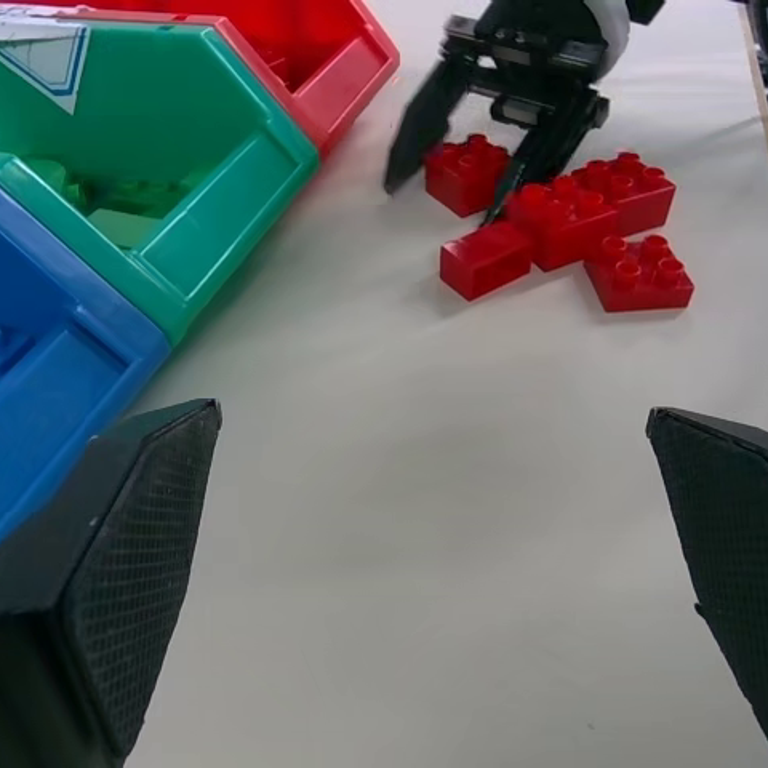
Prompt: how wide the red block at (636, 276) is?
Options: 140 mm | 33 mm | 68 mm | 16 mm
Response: 33 mm

